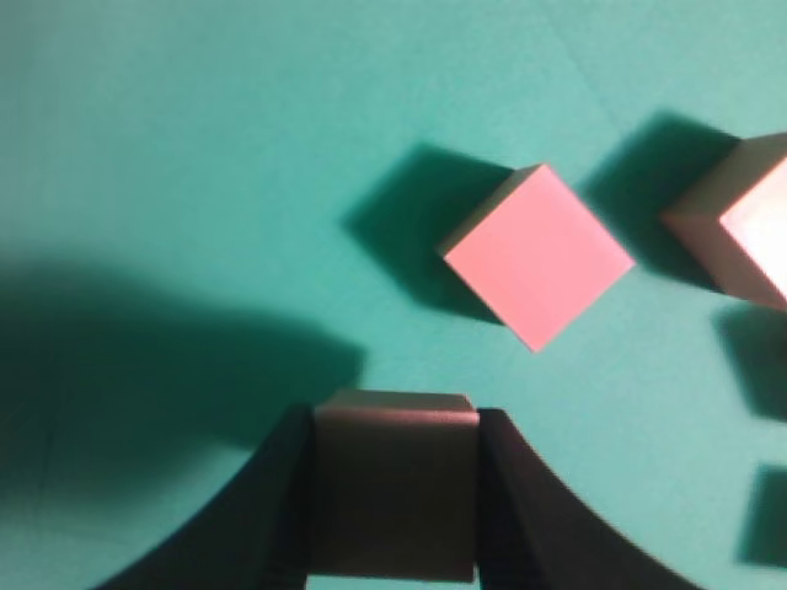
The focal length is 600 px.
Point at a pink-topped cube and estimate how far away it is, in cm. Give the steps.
Position in the image: (537, 257)
Edges: (485, 301), (585, 207)
Apparent size = sqrt((585 - 485)^2 + (301 - 207)^2) = 137 px
Actual size ≈ 3.0 cm
Distance from the camera = focal length * actual size / apparent size = 600 * 3.0 / 137 = 13.1 cm
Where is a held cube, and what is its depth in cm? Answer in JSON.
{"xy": [394, 481], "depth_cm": 10.9}
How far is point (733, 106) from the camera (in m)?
0.160
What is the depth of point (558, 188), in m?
0.132
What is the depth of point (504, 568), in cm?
9.3
